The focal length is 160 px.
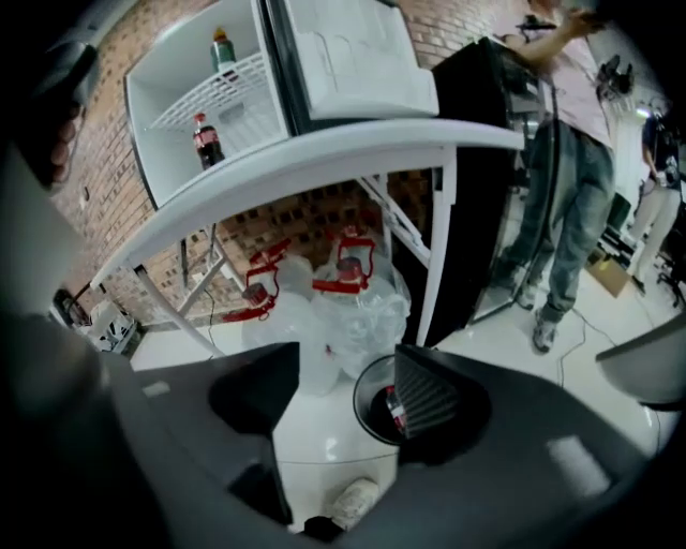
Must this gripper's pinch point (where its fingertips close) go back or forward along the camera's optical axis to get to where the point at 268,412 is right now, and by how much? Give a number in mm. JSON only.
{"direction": "back", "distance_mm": 50}

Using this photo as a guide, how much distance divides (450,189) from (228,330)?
1376 mm

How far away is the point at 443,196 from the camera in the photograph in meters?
0.231

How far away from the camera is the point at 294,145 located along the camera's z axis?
0.097 meters

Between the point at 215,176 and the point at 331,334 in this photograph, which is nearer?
the point at 215,176

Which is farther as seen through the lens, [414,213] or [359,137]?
[414,213]

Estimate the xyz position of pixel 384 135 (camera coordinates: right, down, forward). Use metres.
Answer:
(0.030, -0.103, 0.102)

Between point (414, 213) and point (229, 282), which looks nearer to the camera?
point (414, 213)

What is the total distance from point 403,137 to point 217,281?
114.1 cm

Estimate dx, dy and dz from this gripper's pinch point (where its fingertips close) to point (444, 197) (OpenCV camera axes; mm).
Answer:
(171, -171, 126)

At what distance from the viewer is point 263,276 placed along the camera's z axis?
0.453m

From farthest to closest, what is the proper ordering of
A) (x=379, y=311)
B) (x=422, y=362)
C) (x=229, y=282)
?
(x=229, y=282)
(x=379, y=311)
(x=422, y=362)

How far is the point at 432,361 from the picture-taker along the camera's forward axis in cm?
6.0

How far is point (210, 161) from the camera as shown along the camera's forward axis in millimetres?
279

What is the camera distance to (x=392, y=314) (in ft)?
1.199

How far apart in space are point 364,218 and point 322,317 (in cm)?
52.2

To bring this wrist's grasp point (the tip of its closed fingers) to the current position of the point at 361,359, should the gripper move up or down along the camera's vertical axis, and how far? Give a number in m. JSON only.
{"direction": "down", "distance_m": 0.193}

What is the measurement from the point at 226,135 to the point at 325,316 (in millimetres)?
614

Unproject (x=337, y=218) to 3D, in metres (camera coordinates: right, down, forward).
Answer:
(-0.038, -0.234, 0.725)

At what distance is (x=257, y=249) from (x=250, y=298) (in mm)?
487

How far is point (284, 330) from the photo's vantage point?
0.390 m

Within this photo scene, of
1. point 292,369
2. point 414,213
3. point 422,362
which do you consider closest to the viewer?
point 422,362

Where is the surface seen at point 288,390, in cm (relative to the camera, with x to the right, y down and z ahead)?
(-3.2, 7.0, 7.7)

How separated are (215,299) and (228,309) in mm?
114

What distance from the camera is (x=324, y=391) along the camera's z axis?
55.2 cm

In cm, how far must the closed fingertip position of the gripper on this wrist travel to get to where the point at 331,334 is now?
31.0

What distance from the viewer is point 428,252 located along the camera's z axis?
1.180 ft
